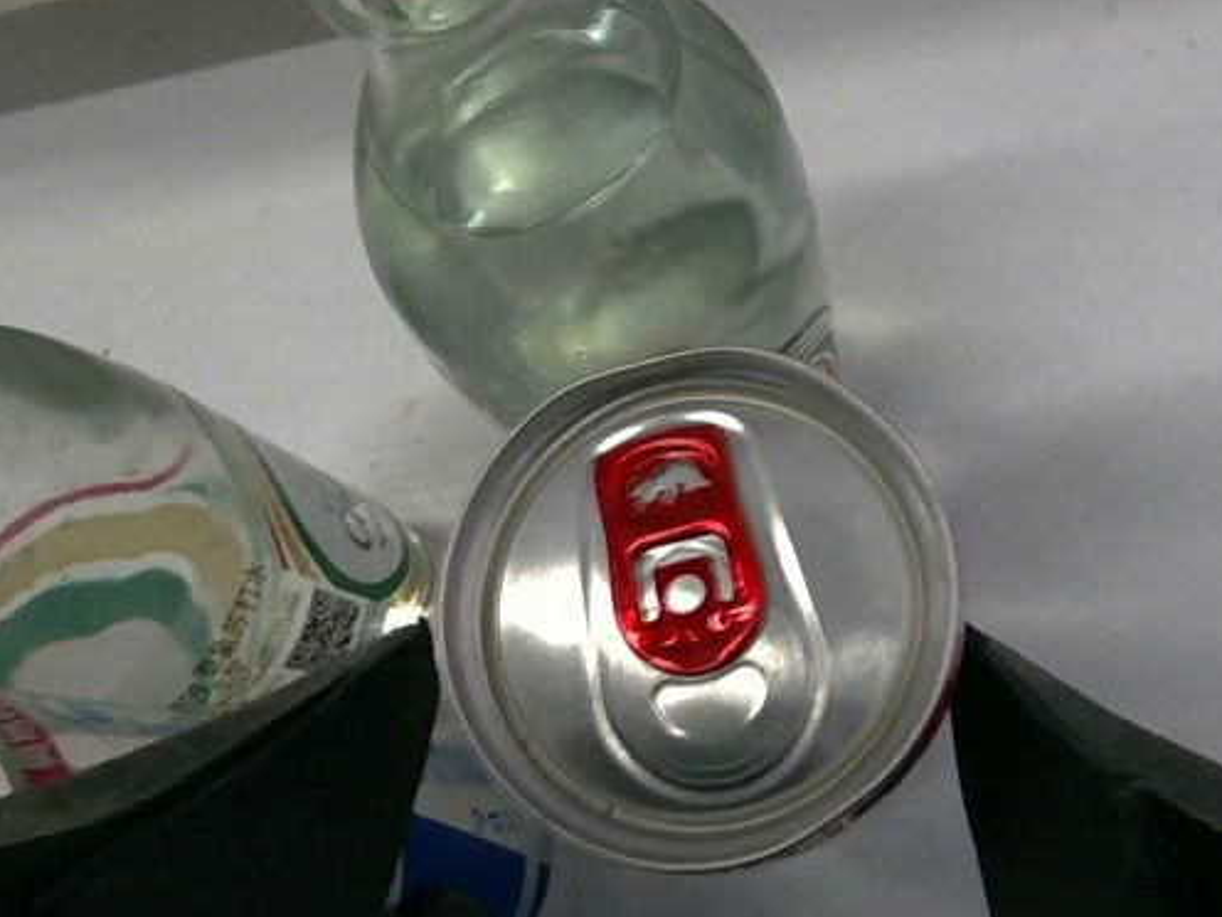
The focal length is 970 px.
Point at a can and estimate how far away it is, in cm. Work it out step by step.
Position in the image: (700, 615)
Edge pixels: (445, 676), (952, 549)
Size in pixels = sqrt((952 - 445)**2 + (676 - 549)**2) = 523 px
Physical size ~ 5.2 cm
Distance from the camera = focal length * physical size / size in pixels = 970 * 5.2 / 523 = 9.6 cm
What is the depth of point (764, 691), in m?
0.091
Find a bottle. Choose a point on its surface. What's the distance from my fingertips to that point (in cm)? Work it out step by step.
Where the fingertips would meet: pixel (689, 657), depth ~ 14.9 cm
Bottle: pixel (582, 186), depth ~ 11.3 cm
Ahead = object depth - fingertip depth = 11.3 - 14.9 = -3.6 cm
Right of the fingertips ~ -1.1 cm
Down from the fingertips ~ -6.0 cm
Total distance = sqrt(ahead**2 + right**2 + down**2) = sqrt((-3.6)**2 + (-1.1)**2 + (-6.0)**2) = 7.1 cm
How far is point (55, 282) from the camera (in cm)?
29.8
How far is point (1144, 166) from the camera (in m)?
0.239
